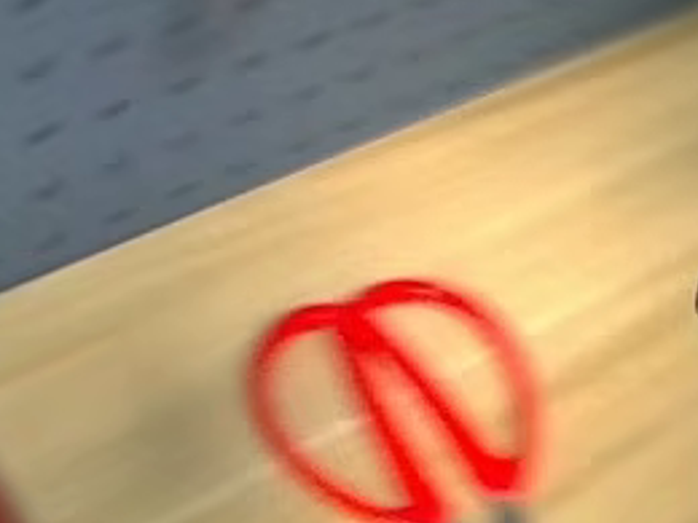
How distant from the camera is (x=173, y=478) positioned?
0.991ft

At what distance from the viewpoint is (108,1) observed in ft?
0.922

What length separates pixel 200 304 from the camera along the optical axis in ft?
1.124

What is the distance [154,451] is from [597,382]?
0.142 meters

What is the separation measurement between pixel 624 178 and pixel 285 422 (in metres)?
0.171

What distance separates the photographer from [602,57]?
0.453 m

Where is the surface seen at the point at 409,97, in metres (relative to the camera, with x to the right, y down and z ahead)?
(0.022, -0.062, 0.400)

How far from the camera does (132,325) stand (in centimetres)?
33.3

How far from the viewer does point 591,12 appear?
433mm

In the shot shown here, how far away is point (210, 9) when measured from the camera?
0.305m

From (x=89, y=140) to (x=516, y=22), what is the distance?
17.7 centimetres

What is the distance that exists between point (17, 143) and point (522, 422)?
0.571ft

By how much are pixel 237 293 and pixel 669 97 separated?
20.7cm

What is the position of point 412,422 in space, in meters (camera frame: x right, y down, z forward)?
(0.018, 0.049, 0.327)

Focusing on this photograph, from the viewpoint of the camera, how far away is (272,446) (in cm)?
31.3

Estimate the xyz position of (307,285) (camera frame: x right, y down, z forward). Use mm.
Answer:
(-15, 8, 354)

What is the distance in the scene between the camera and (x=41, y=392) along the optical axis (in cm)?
31.2
